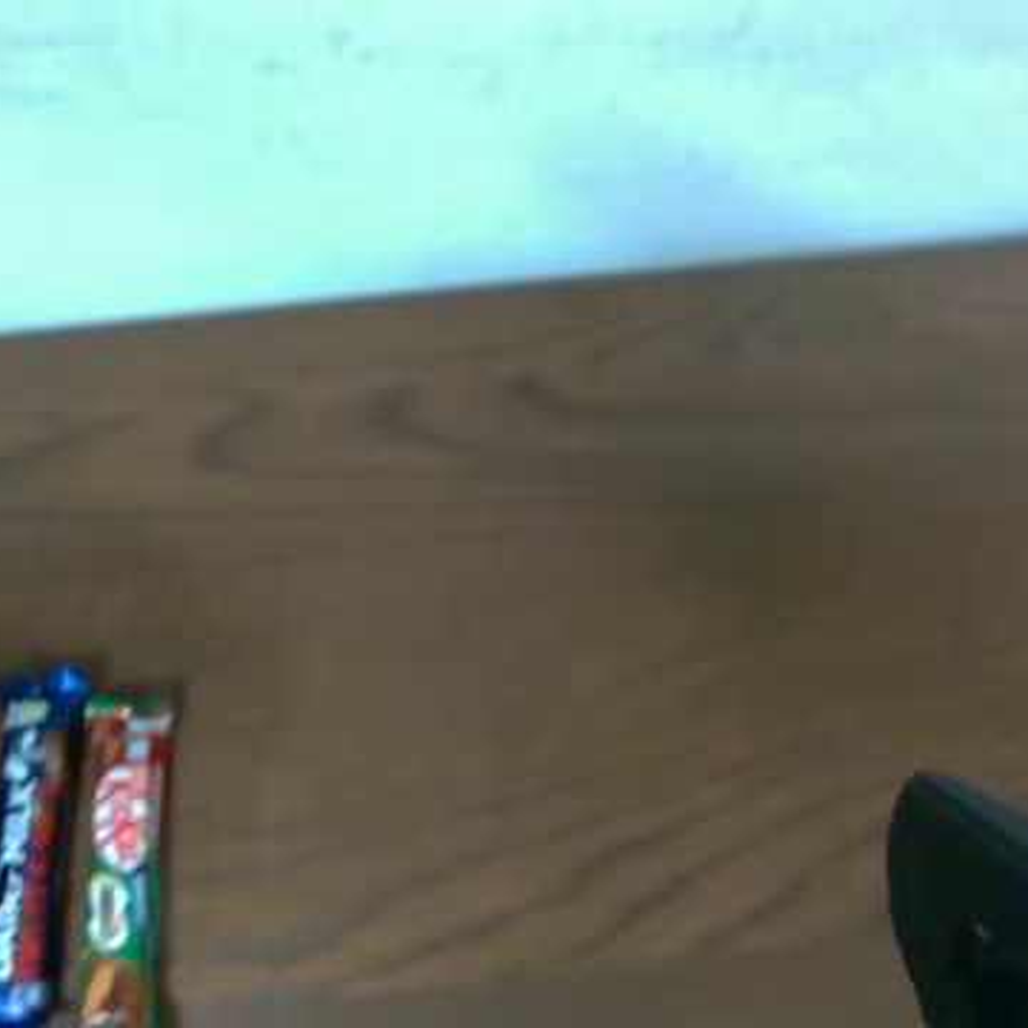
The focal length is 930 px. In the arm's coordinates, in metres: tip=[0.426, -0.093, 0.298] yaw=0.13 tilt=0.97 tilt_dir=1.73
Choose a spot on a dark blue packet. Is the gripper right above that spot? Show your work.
Dark blue packet: pixel (38, 695)
Where the gripper would land: (460, 1003)
Offset right in the image ≈ -0.182 m
Offset up in the image ≈ 0.117 m
Image right, in the arm's axes = (cos(yaw), sin(yaw)) = (cos(0.13), sin(0.13)) = (0.992, 0.130)
Image up, in the arm's axes = (-sin(yaw), cos(yaw)) = (-0.130, 0.992)
Move = offset right × image right + offset up × image up = -0.182 × (0.992, 0.130) + 0.117 × (-0.130, 0.992) = (-0.196, 0.092) m
New position = tip + move = (0.426, -0.093) + (-0.196, 0.092) = (0.230, -0.001) m
Length of the move = √((-0.196)² + 0.092²) = 0.217 m
Lined up (within 0.02 m)? 0.217 ≥ 0.02, so no
